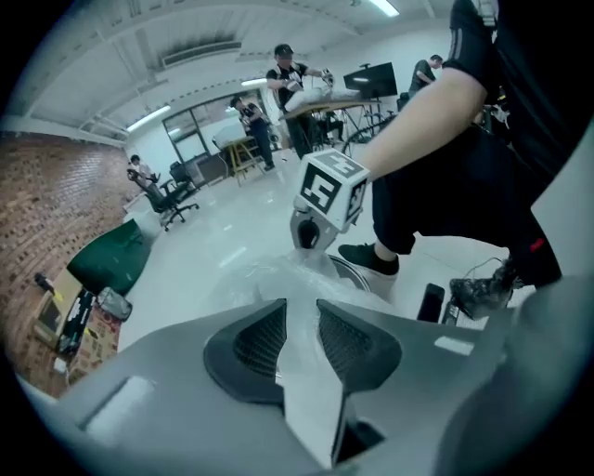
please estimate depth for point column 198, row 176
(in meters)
It's roughly 3.520 meters from the lens.

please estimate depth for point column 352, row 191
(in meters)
It's roughly 0.149 meters from the lens.

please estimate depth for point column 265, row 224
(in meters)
It's roughly 1.053 meters from the lens.

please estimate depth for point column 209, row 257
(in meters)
It's roughly 0.925 meters from the lens.

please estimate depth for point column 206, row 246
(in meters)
It's roughly 1.043 meters from the lens.

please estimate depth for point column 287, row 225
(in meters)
It's roughly 0.975 meters from the lens.

